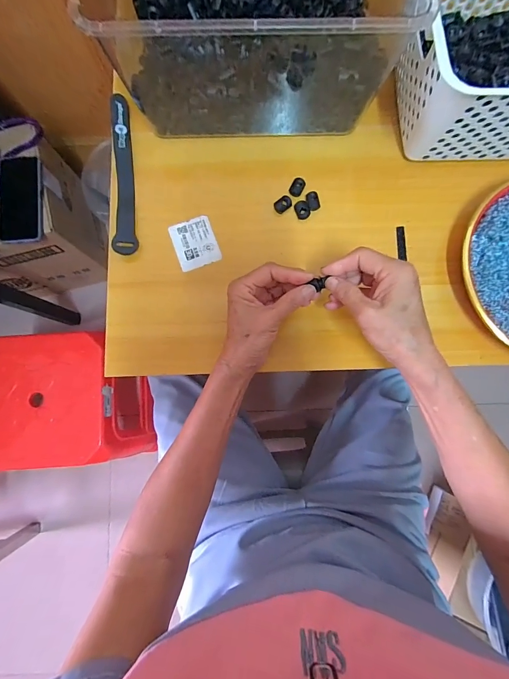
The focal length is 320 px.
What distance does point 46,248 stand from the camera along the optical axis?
66.3 centimetres

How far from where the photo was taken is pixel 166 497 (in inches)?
11.84

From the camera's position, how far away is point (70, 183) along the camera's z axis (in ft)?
2.506

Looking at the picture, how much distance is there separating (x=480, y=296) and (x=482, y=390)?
0.644 meters

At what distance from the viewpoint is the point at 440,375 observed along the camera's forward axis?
0.890 ft

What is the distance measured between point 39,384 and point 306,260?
0.540 metres

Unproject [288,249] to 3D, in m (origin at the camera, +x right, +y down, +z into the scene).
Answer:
(0.040, -0.106, 0.383)

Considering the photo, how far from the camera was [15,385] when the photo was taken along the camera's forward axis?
1.973 ft

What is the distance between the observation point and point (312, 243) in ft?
1.253

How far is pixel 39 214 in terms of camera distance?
1.998ft

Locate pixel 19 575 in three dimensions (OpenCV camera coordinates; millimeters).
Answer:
(-849, 853, 1174)

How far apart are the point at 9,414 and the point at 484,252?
30.74 inches

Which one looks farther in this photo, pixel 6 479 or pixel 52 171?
pixel 6 479

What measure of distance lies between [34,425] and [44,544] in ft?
3.237

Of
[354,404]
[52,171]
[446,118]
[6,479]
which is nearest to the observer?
[446,118]

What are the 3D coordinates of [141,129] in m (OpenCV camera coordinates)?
(-0.140, -0.261, 0.404)

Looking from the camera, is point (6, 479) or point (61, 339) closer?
point (61, 339)

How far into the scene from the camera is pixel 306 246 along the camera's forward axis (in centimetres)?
38.1

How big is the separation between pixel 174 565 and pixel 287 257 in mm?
333

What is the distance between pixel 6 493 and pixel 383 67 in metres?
1.161

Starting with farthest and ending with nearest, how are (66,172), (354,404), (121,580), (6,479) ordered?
(6,479), (66,172), (354,404), (121,580)

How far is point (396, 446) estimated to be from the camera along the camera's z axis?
1.660ft

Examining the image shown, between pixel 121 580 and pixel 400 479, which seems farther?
pixel 400 479
